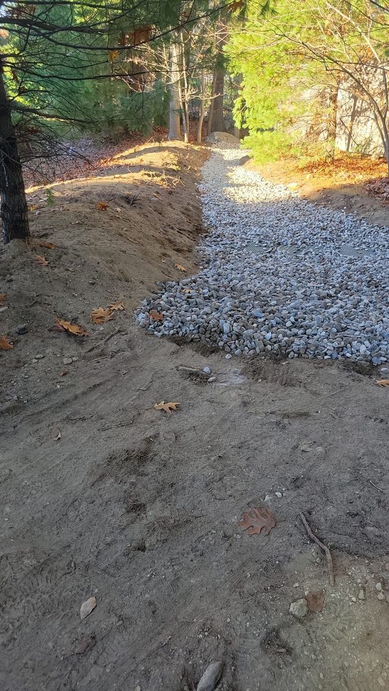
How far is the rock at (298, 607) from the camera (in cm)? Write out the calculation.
Edges: (301, 598), (301, 619)
Physical size ≈ 10.1 cm
Size in the image = 619 - 598 = 21 px
Focal length ≈ 400 px
Distance = focal length · physical size / size in the image = 400 · 10.1 / 21 = 192.4 cm
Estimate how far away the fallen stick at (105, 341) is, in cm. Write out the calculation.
Edges: (86, 353), (121, 327)
Physical size ≈ 46.5 cm
Size in the image = √((121 - 86)² + (353 - 327)²) = 44 px
Distance = focal length · physical size / size in the image = 400 · 46.5 / 44 = 422.7 cm
